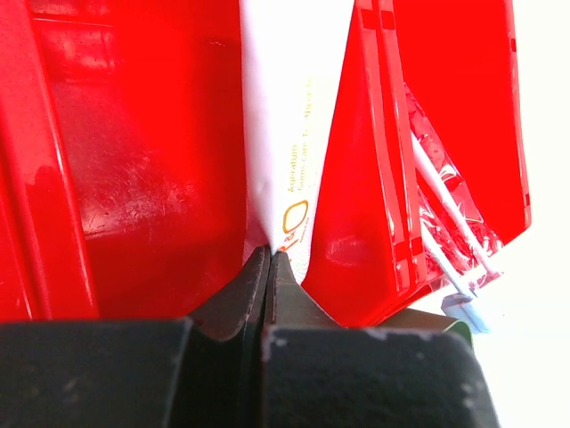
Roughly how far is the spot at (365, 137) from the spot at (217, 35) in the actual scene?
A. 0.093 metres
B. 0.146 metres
A. 0.093 metres

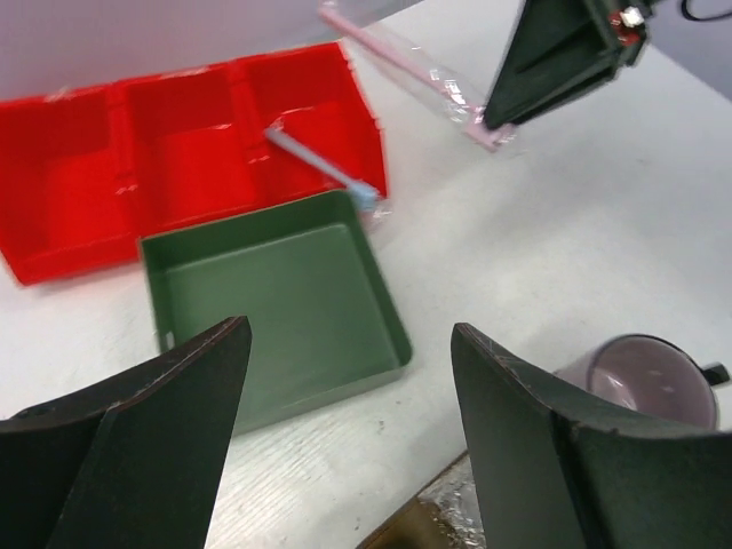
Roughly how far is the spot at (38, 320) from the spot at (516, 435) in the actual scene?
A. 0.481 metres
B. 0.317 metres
A. 0.481 metres

